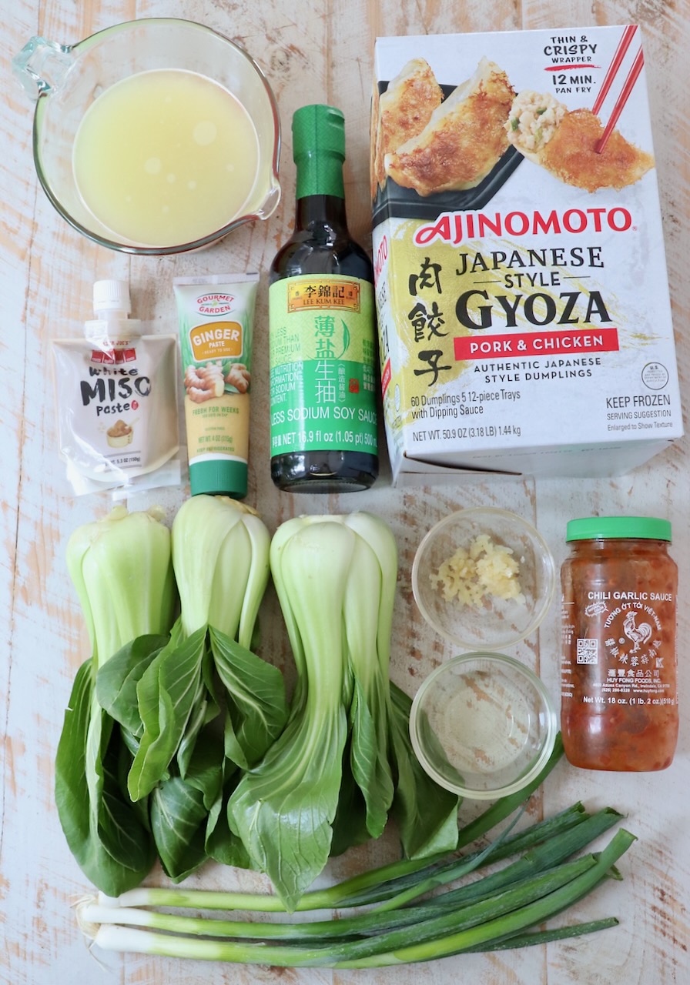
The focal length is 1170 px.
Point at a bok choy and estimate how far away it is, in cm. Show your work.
Location: (337, 713)
Edge pixels: (293, 908), (346, 515)
Size in pixels = √((346 - 293)² + (908 - 515)²) = 397 px
Real size ≈ 23.8 cm
Depth = focal length · real size / size in pixels = 1170 · 23.8 / 397 = 70.1 cm
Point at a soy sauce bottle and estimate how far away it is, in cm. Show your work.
Location: (321, 327)
Edge pixels: (319, 105), (324, 489)
Size in pixels = √((324 - 319)² + (489 - 105)²) = 384 px
Real size ≈ 23.4 cm
Depth = focal length · real size / size in pixels = 1170 · 23.4 / 384 = 71.3 cm
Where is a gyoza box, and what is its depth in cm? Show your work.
Location: (517, 254)
Edge pixels: (502, 34), (537, 471)
Size in pixels = √((537 - 502)² + (471 - 34)²) = 438 px
Real size ≈ 25.5 cm
Depth = focal length · real size / size in pixels = 1170 · 25.5 / 438 = 68.1 cm
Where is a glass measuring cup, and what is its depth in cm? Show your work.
Location: (117, 63)
Edge pixels: (28, 95), (279, 130)
Size in pixels = √((279 - 28)² + (130 - 95)²) = 253 px
Real size ≈ 16.2 cm
Depth = focal length · real size / size in pixels = 1170 · 16.2 / 253 = 74.9 cm
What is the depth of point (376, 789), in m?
0.679
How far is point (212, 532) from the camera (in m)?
0.713
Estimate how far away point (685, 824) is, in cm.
73.2
